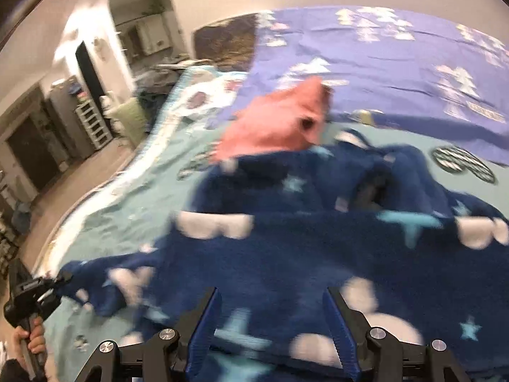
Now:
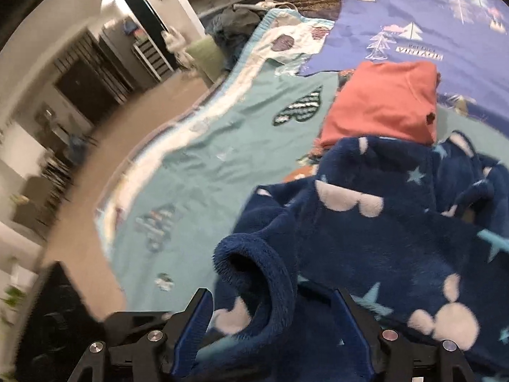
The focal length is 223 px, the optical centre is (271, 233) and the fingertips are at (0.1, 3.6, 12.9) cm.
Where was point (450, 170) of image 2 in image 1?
[335, 166]
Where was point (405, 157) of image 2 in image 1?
[275, 167]
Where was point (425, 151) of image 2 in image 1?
[298, 154]
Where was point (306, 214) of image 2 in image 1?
[167, 248]
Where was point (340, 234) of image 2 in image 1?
[200, 262]
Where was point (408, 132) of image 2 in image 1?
[284, 144]
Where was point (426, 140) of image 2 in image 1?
[301, 145]
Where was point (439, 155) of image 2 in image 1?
[319, 155]
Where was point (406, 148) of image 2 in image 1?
[276, 157]
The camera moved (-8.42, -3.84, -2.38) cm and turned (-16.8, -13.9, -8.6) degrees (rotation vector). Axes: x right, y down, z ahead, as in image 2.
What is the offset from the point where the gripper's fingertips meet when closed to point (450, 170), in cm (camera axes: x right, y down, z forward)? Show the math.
In image 1: (335, 166)
Lens distortion: too large to triangulate
Depth: about 19.4 cm
Right of the camera: about 21.7 cm
Down from the camera: about -7.6 cm
Offset = (right, down, depth) - fingertips = (21.7, -7.6, 19.4) - (0.1, 3.6, 12.9) = (21.6, -11.2, 6.5) cm
Between the fingers? no
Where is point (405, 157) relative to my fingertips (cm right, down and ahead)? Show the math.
In image 1: (275, 167)
Lens distortion: too large to triangulate
Depth: about 21.8 cm
Right of the camera: about 15.9 cm
Down from the camera: about -9.1 cm
Offset = (right, down, depth) - fingertips = (15.9, -9.1, 21.8) - (0.1, 3.6, 12.9) = (15.8, -12.7, 8.9) cm
Between the fingers? no
